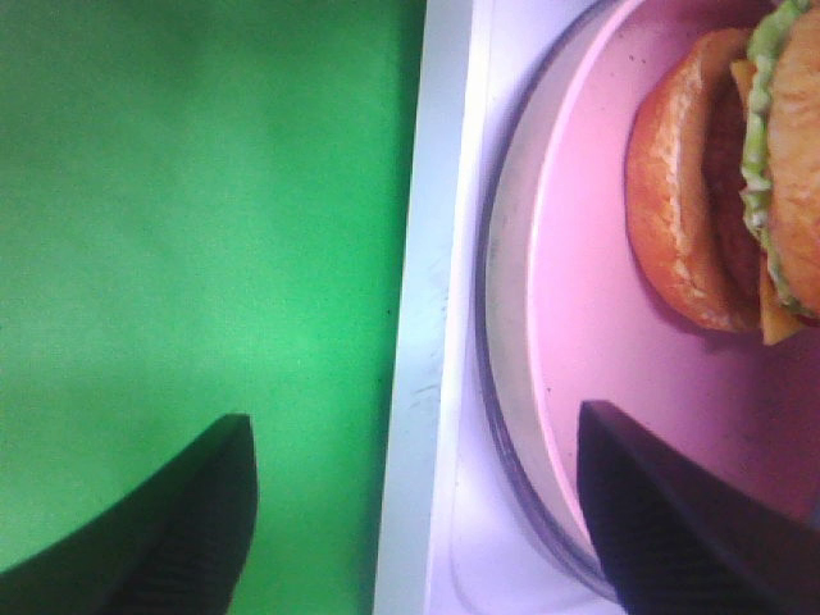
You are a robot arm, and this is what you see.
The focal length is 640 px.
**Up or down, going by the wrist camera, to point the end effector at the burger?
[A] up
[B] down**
[A]

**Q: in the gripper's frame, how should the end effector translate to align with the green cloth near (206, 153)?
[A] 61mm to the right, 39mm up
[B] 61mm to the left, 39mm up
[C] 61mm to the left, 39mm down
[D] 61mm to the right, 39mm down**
[B]

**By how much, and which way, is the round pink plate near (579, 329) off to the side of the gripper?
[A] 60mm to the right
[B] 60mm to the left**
[A]

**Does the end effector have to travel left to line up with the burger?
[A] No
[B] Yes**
[A]

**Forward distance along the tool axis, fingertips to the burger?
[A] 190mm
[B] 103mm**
[B]

